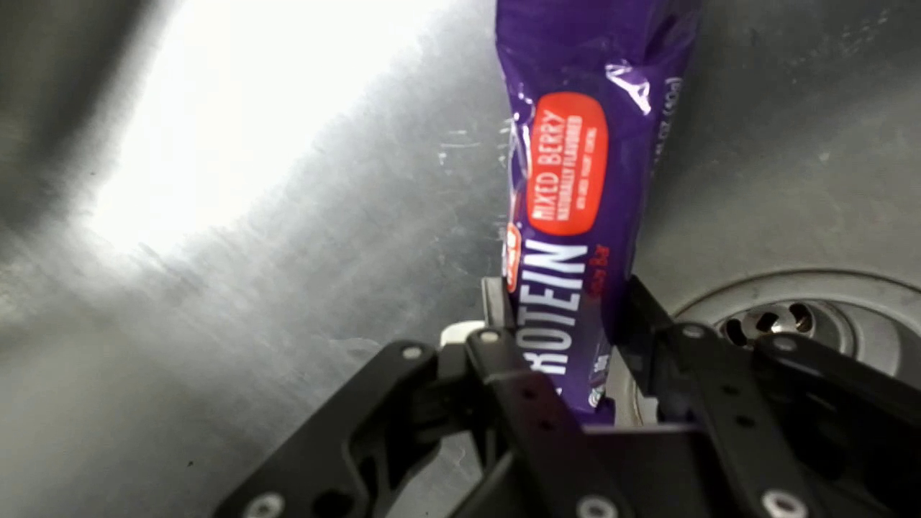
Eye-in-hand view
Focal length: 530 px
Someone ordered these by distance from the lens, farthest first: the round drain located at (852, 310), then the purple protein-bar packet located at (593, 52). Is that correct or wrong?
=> correct
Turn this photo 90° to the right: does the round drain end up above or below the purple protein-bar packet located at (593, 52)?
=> below
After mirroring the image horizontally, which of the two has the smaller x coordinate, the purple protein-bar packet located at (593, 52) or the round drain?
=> the round drain
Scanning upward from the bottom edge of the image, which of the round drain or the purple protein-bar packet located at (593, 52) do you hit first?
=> the round drain
